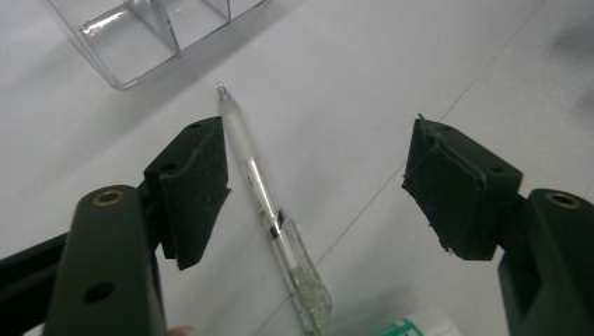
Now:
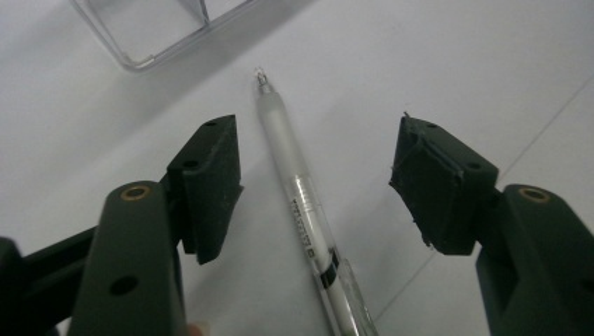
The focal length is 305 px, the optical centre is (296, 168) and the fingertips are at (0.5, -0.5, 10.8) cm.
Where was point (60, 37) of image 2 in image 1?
[62, 67]
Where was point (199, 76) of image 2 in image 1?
[173, 91]
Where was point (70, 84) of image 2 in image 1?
[70, 102]
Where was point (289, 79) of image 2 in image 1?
[244, 89]
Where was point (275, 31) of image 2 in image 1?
[232, 55]
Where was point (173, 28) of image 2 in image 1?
[151, 56]
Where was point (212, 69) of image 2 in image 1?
[183, 86]
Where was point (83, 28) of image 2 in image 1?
[80, 60]
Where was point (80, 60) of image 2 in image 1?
[78, 84]
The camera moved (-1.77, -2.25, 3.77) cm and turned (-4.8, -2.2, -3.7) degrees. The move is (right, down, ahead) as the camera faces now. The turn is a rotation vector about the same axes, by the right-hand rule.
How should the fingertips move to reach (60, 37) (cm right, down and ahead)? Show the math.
In image 1: (62, 67)
Lens distortion: small
Without the rotation = (62, 67) rotated by (4.8, 2.2, 3.7) degrees = (80, 26)
Disparity in x = 80 - 60 = 20 px
Pixels from centre = 80 - 296 = -216 px
Depth = (focal length * move right - pixels from centre * move ahead) / disparity = (305 * (-1.77) - (-216) * 3.77) / 20 = (-539.85 - (-814.32)) / 20 = 274.47 / 20 = 13.7 cm
Right of the camera: about -10.7 cm
Down from the camera: about -6.0 cm
From the fingertips = (right, down, depth) - fingertips = (-10.7, -6.0, 13.7) - (0.5, -0.5, 10.8) = (-11.2, -5.5, 2.9) cm
Between the fingers? no
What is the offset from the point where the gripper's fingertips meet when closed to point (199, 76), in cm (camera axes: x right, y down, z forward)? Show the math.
In image 1: (173, 91)
Lens distortion: small
Without the rotation = (173, 91) rotated by (4.8, 2.2, 3.7) degrees = (189, 57)
Disparity in y = 57 - 76 = -19 px
Pixels from centre = 57 - 168 = -111 px
Depth = (focal length * move down - pixels from centre * move ahead) / disparity = (305 * (-2.25) - (-111) * 3.77) / (-19) = (-686.25 - (-418.47)) / (-19) = -267.78 / (-19) = 14.1 cm
Right of the camera = (x - centre x) * depth / focal length = (199 - 296) * 14.1 / 305 = -4.5 cm
Down from the camera = (y - centre y) * depth / focal length = (76 - 168) * 14.1 / 305 = -4.3 cm
From the fingertips = (right, down, depth) - fingertips = (-4.5, -4.3, 14.1) - (0.5, -0.5, 10.8) = (-5.0, -3.8, 3.3) cm
Between the fingers? no
